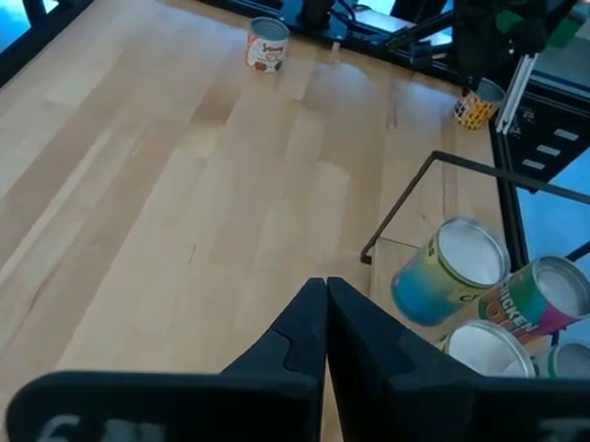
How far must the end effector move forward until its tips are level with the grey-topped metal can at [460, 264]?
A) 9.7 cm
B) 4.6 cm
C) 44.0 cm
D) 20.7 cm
D)
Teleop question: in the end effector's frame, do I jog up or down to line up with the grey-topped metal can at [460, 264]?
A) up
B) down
B)
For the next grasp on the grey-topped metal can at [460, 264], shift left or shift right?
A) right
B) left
A)
